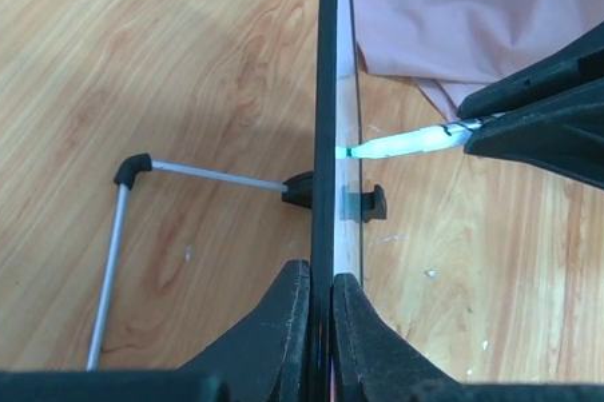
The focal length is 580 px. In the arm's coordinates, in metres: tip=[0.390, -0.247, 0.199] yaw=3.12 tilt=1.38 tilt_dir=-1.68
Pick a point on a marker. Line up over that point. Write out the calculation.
Marker: at (436, 138)
Going straight down, the gripper lands at: (176, 392)
Gap right in the picture ~ 0.062 m
Gap up in the picture ~ 0.080 m
Picture right, in the arm's axes = (cos(yaw), sin(yaw)) = (cos(3.12), sin(3.12)) = (-1.000, 0.022)
Picture up, in the arm's axes = (-sin(yaw), cos(yaw)) = (-0.022, -1.000)
Move = gap right * picture right + gap up * picture up = 0.062 * (-1.000, 0.022) + 0.080 * (-0.022, -1.000) = (-0.064, -0.079) m
New position = tip + move = (0.390, -0.247) + (-0.064, -0.079) = (0.326, -0.326) m
Distance to move = sqrt((-0.064)**2 + (-0.079)**2) = 0.102 m
Lined up before the move (within 0.02 m)? 0.102 >= 0.02, so no
